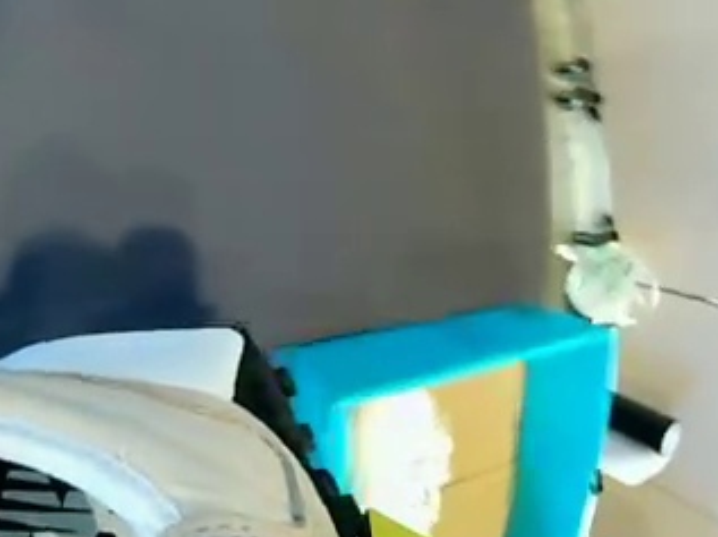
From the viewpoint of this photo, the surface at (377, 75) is 44.2 centimetres away.
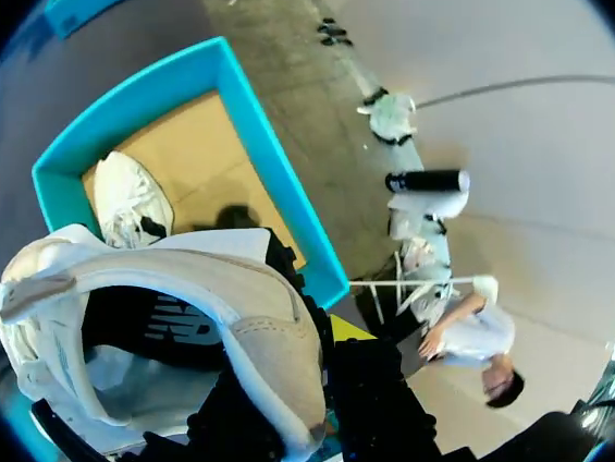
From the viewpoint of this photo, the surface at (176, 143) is 30.3 centimetres away.
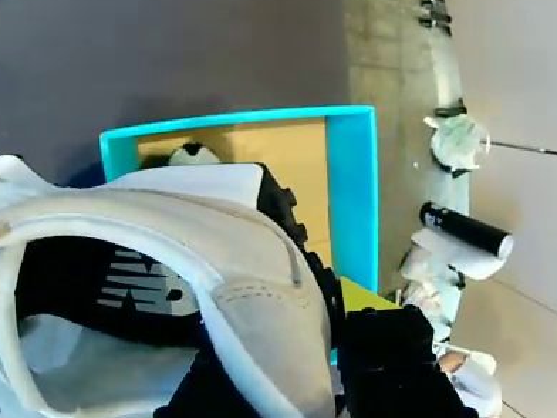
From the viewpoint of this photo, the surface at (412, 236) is 156.7 centimetres away.
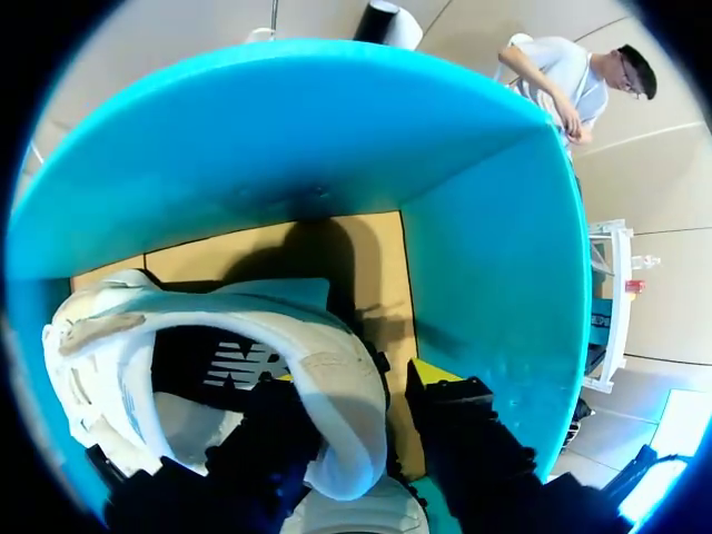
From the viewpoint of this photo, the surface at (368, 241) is 17.1 centimetres away.
